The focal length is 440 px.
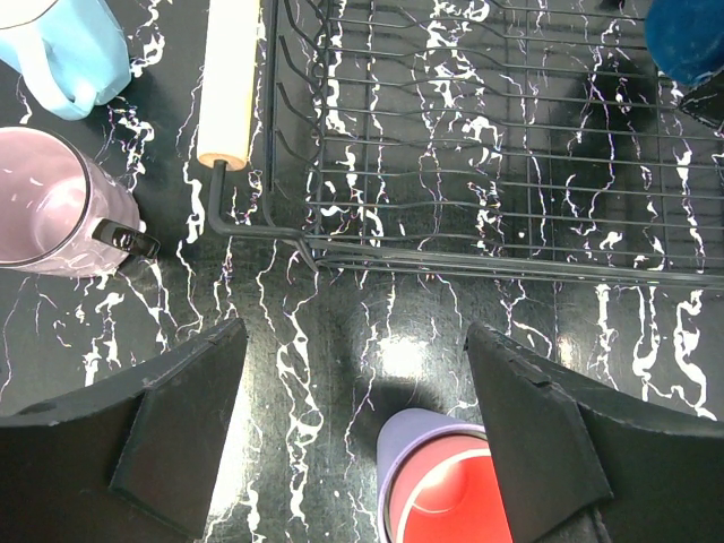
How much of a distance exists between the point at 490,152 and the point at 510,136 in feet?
0.080

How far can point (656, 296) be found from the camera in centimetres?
37.5

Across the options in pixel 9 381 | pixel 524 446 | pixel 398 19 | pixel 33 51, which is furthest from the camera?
pixel 398 19

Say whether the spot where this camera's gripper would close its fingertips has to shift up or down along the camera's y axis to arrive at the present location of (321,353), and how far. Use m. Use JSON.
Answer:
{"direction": "down", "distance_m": 0.042}

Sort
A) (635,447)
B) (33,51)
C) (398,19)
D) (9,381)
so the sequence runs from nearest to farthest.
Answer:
(635,447) → (33,51) → (9,381) → (398,19)

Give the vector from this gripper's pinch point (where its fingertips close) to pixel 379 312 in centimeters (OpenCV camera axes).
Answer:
(1.5, 1.1, 20.6)

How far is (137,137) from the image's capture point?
35.8cm

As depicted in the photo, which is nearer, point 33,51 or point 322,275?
point 33,51

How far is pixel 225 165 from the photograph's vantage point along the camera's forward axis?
16.5 cm

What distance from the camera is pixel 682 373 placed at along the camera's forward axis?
0.369m

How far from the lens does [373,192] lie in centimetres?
36.7

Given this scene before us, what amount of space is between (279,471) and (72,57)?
12.75 inches

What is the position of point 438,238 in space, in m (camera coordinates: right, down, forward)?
(0.062, -0.031, 0.367)

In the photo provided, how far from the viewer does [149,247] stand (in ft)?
0.952

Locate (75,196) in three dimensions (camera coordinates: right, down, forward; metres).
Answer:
(-0.226, -0.062, 0.342)

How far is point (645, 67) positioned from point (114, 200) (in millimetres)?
464

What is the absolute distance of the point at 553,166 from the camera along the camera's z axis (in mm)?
383

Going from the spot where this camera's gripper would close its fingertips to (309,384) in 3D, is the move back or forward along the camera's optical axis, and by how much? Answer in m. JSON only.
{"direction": "forward", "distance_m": 0.195}

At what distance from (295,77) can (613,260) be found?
0.315 metres

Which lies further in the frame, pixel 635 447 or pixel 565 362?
pixel 565 362

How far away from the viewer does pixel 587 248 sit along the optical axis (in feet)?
1.234

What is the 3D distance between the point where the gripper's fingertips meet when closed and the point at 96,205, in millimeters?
213

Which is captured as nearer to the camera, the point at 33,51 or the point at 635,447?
the point at 635,447

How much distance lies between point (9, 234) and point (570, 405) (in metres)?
0.368

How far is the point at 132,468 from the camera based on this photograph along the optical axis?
0.076 m

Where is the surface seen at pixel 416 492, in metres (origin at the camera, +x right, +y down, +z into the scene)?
(0.022, 0.090, 0.182)
